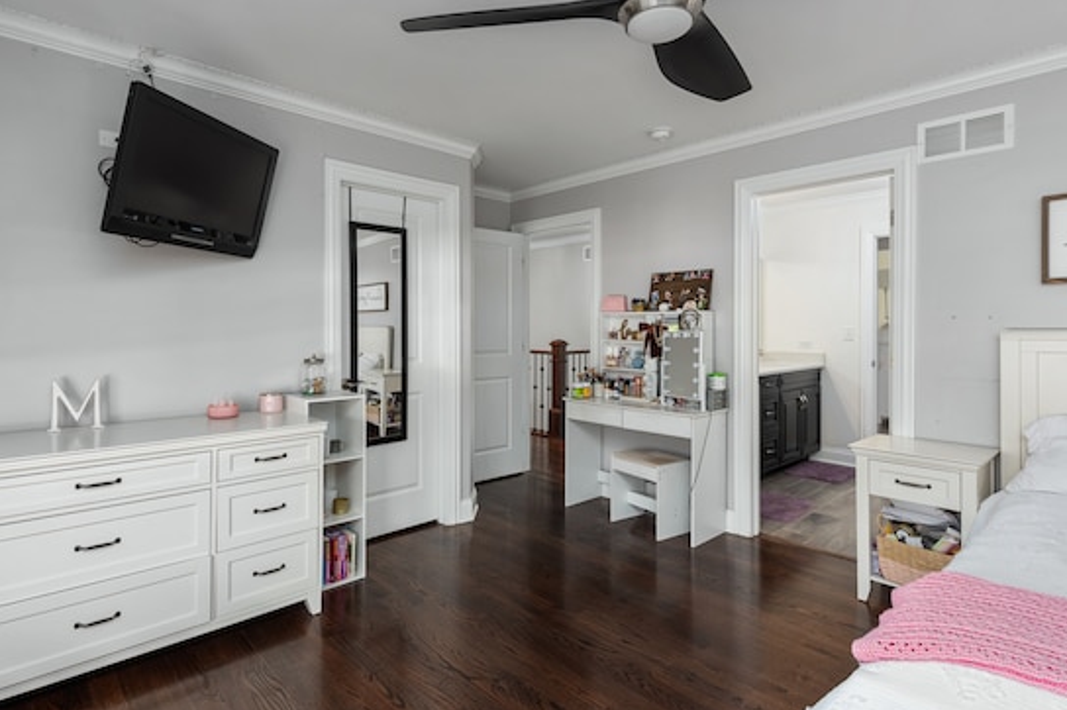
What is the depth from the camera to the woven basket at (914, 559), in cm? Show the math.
Opposite edges: (876, 539), (949, 562)
Real span across the line of sight ~ 35.1 cm
Apparent span = sqrt((949 - 876)**2 + (562 - 539)**2) = 77 px
Focal length ~ 590 px
Depth = focal length * real span / apparent span = 590 * 35.1 / 77 = 268.9 cm
